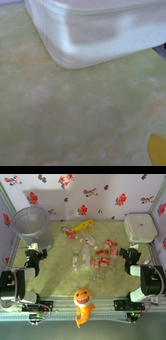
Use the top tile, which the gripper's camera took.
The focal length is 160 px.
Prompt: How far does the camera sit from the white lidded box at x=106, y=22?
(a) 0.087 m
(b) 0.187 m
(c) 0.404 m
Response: (b)

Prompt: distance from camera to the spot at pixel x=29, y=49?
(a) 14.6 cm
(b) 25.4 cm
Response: (b)

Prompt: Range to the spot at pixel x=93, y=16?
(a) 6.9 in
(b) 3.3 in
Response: (a)

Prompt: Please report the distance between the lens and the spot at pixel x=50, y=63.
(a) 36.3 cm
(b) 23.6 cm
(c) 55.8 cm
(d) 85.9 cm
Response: (b)

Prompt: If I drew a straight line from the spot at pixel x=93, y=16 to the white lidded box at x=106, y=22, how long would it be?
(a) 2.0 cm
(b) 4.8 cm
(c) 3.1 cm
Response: (a)

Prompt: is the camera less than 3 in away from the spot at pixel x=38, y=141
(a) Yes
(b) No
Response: (b)

